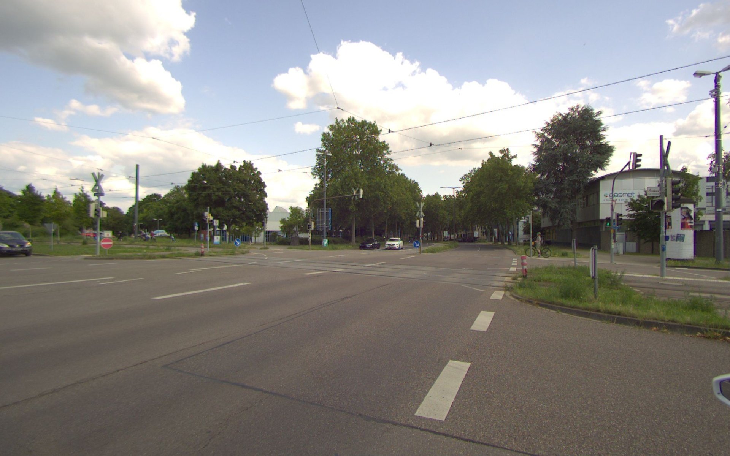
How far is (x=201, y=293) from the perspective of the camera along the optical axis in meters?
8.61

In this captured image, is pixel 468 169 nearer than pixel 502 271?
No

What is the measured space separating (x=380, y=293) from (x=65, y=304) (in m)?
6.28

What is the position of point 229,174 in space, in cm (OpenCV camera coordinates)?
(-2060, -798, 5568)

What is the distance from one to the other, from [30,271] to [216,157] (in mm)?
46796

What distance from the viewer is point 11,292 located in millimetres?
8344

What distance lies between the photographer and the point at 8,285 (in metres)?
9.39

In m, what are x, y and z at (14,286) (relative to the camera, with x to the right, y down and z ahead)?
(-8.65, 1.31, 9.16)

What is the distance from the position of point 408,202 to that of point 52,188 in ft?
184

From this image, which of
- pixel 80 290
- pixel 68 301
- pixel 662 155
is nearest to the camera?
pixel 68 301

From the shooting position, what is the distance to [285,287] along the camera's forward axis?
9.61 m

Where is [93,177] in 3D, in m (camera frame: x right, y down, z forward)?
(-17.63, -3.29, 24.08)

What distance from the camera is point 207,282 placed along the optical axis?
1043 cm

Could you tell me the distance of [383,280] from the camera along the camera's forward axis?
1110 centimetres

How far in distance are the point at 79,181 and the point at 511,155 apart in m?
52.2

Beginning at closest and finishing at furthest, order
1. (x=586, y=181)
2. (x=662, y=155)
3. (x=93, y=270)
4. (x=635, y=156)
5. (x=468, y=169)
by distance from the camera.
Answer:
(x=93, y=270)
(x=662, y=155)
(x=635, y=156)
(x=586, y=181)
(x=468, y=169)

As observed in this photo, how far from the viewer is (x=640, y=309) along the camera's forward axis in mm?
6237

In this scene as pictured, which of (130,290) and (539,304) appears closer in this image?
(539,304)

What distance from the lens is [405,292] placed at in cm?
889

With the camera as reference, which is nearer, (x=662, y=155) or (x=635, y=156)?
(x=662, y=155)

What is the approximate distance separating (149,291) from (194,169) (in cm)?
5324

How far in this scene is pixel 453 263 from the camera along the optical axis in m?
18.1

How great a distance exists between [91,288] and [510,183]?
4569 centimetres
